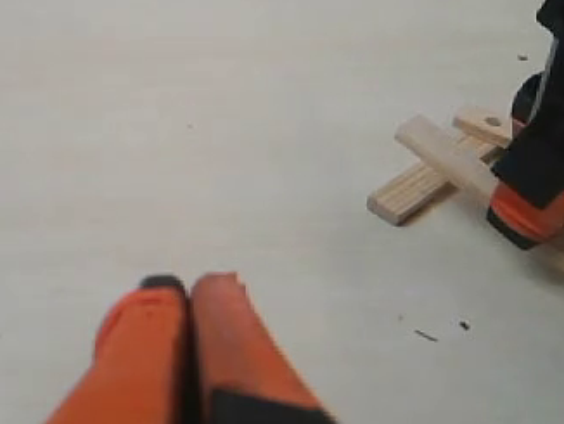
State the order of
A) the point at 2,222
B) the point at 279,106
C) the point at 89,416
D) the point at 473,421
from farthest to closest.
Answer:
the point at 279,106, the point at 2,222, the point at 473,421, the point at 89,416

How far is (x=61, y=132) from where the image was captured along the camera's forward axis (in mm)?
450

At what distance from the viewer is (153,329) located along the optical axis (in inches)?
3.88

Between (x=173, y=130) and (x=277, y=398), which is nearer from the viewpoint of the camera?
(x=277, y=398)

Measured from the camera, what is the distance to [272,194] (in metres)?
0.427

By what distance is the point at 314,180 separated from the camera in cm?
43.9

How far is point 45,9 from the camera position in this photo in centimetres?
55.3

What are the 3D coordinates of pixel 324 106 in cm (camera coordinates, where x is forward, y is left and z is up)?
(49.2, -2.5, 6.1)

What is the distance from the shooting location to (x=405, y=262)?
401mm

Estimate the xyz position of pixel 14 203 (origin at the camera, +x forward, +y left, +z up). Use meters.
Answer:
(0.404, 0.129, 0.003)

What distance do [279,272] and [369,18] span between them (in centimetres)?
25.9

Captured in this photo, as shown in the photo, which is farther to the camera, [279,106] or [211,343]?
[279,106]

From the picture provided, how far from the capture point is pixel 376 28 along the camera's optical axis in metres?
0.571

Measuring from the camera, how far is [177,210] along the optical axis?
411 mm

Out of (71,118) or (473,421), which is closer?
(473,421)

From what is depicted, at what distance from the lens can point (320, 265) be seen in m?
0.393

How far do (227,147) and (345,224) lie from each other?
8.0cm

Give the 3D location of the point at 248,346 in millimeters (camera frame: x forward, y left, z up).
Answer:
(97, 4, -15)

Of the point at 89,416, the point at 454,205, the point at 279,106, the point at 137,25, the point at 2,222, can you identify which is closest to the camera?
the point at 89,416

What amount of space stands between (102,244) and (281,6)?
0.266 metres

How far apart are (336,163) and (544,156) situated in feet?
0.423

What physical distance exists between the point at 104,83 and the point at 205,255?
0.153 meters

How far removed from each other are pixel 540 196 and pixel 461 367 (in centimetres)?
7.5
